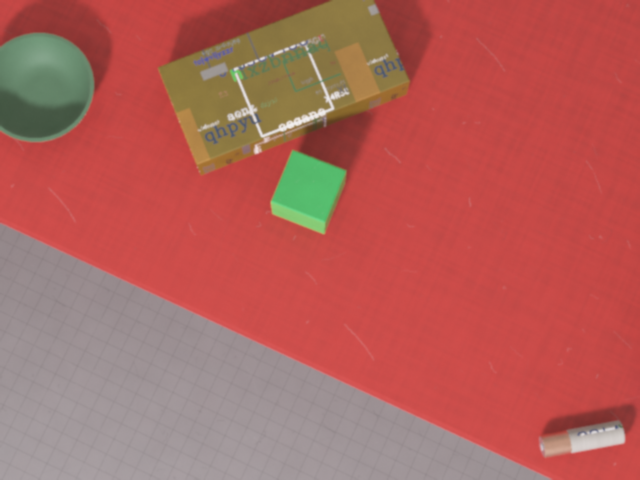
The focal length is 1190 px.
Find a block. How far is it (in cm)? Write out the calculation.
Position in the image: (308, 191)
Endpoints: (296, 222), (320, 161)
Size in the image = √((320 - 296)² + (222 - 161)²) = 66 px
Actual size ≈ 5.5 cm
Depth = focal length · actual size / size in the image = 1190 · 5.5 / 66 = 99.2 cm
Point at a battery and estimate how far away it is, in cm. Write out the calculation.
Position in the image: (581, 439)
Endpoints: (540, 446), (623, 431)
Size in the image = √((623 - 540)² + (446 - 431)²) = 84 px
Actual size ≈ 6.7 cm
Depth = focal length · actual size / size in the image = 1190 · 6.7 / 84 = 94.9 cm
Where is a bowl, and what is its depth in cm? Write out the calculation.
Position in the image: (43, 87)
Endpoints: (46, 33), (46, 140)
Size in the image = 140 - 33 = 107 px
Actual size ≈ 9.0 cm
Depth = focal length · actual size / size in the image = 1190 · 9.0 / 107 = 100.1 cm
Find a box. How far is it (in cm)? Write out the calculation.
Position in the image: (283, 81)
Endpoints: (179, 121), (390, 38)
Size in the image = √((390 - 179)² + (121 - 38)²) = 227 px
Actual size ≈ 18.7 cm
Depth = focal length · actual size / size in the image = 1190 · 18.7 / 227 = 98.0 cm
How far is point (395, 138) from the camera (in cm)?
100.7
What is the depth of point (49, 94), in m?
1.008
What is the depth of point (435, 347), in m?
0.974
